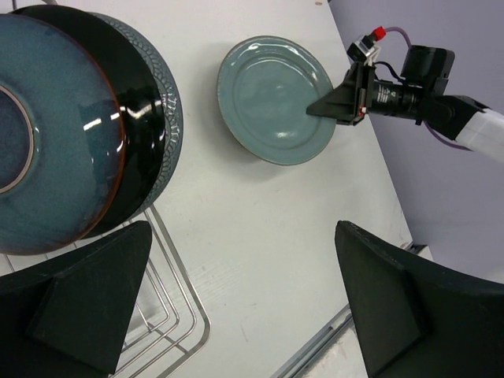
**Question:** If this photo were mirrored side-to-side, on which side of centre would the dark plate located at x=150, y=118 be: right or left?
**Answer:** Right

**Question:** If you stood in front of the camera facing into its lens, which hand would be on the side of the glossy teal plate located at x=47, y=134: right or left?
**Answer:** Right

